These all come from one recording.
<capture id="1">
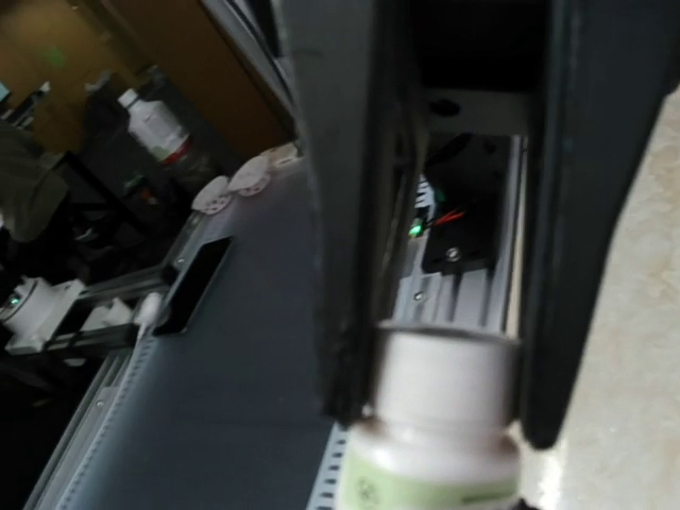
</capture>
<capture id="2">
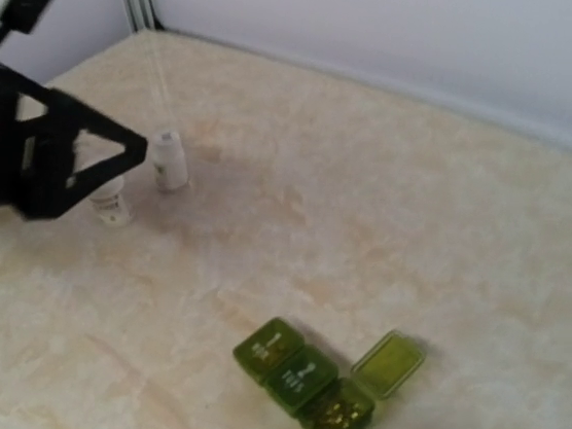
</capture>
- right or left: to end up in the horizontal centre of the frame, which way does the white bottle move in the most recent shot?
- right
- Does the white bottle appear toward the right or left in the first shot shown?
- left
